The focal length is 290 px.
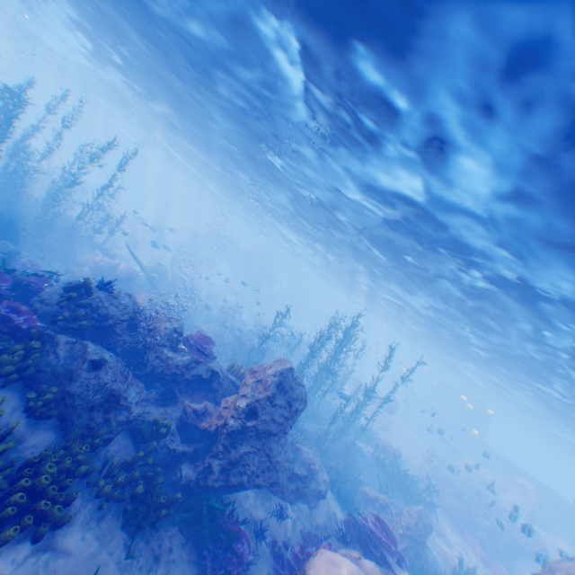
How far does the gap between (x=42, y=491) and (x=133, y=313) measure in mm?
5170

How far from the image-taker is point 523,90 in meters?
5.92

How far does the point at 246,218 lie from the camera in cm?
4784

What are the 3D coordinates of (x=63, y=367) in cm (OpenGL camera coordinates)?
(-542, -192, -696)

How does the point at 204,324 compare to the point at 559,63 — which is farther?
the point at 204,324

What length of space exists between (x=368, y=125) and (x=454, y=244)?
6.69 m

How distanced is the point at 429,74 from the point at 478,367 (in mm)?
33505

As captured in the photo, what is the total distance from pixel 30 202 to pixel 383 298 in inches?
1285

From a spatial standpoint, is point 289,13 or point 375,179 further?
point 375,179

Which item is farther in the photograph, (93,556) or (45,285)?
(45,285)

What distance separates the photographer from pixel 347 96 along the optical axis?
924 cm

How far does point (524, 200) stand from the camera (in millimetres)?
8312

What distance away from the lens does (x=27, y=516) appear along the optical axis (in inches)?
187

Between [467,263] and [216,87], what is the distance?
15085 mm

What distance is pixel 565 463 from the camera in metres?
56.8

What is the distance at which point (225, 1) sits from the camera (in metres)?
9.05

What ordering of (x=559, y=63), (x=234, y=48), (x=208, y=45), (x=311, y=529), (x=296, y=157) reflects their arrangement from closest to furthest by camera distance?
(x=559, y=63)
(x=311, y=529)
(x=234, y=48)
(x=208, y=45)
(x=296, y=157)

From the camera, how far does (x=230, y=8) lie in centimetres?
920

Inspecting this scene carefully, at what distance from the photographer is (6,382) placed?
6.25 m

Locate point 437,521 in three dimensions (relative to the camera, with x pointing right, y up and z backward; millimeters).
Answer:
(9471, -14729, -18094)

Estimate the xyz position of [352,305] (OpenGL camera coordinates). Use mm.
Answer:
(12893, -3468, -56906)

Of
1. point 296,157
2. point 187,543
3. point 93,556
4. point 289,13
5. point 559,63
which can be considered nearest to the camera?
point 559,63

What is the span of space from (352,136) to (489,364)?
2715 cm
